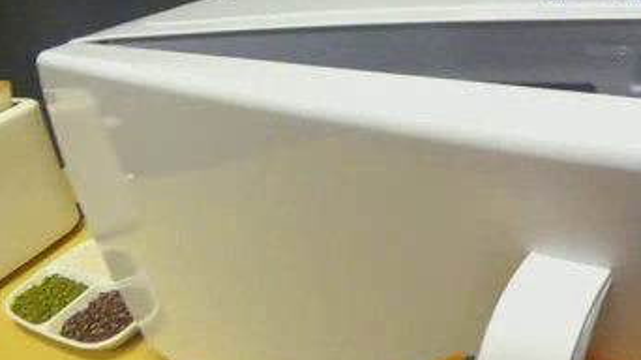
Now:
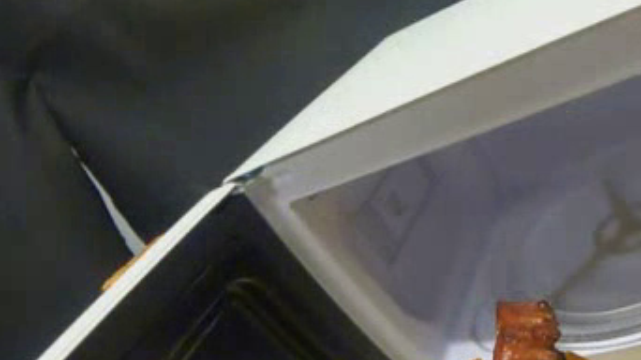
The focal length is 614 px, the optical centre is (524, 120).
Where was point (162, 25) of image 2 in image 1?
out of view
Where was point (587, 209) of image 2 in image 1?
hidden
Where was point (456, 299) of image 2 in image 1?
hidden
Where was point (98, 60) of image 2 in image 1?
out of view
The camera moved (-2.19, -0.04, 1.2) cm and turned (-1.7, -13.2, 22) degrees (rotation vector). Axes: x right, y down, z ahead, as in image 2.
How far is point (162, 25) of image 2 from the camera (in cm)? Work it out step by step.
In image 1: out of view, so can't triangulate
Depth by eye: about 74.1 cm
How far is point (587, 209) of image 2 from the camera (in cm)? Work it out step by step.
In image 1: hidden, so can't triangulate
Depth by eye: about 46.9 cm
